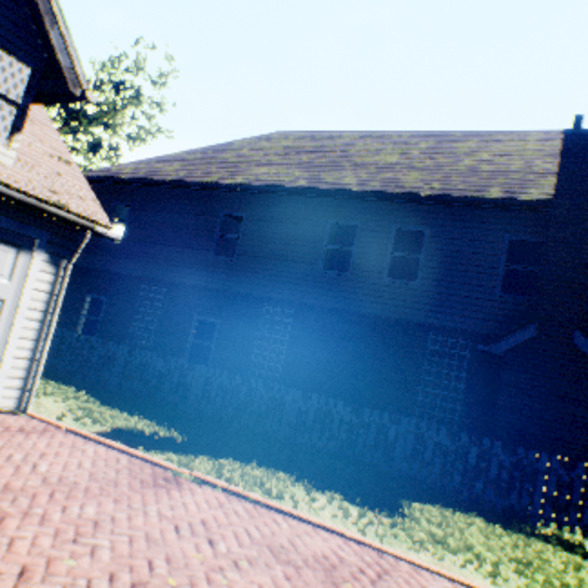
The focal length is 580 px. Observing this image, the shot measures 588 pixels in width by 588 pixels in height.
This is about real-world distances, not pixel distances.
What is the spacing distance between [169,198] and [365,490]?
1352cm

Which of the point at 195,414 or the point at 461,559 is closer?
the point at 461,559

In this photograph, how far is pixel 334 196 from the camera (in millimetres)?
17033

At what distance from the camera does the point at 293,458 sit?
10824 millimetres

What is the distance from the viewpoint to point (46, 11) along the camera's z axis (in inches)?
350

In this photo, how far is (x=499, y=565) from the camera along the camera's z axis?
25.9ft

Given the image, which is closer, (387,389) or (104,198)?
(387,389)

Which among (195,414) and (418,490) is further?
(195,414)

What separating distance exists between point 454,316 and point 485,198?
122 inches

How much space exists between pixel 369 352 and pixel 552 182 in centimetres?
663

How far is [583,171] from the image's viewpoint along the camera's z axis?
13596 millimetres

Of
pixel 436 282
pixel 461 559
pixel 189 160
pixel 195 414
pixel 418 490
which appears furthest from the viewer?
pixel 189 160

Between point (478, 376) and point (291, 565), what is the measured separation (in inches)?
375

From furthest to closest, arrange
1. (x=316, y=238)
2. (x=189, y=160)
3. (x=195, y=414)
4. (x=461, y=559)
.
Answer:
(x=189, y=160) → (x=316, y=238) → (x=195, y=414) → (x=461, y=559)

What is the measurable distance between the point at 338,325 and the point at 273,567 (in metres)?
10.7

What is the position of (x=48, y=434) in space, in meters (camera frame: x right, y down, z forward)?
(-3.79, 2.15, 9.06)

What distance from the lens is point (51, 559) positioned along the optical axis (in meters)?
4.80

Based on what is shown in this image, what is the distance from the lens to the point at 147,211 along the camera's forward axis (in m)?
20.6

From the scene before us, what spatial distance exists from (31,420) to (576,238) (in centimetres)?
1197

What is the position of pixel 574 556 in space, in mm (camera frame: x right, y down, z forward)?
(4348, 4042, 9168)

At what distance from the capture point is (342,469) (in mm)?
11378

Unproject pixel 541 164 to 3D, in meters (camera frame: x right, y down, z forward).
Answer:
(7.20, -3.79, 16.71)

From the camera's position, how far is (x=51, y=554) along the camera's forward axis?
490cm
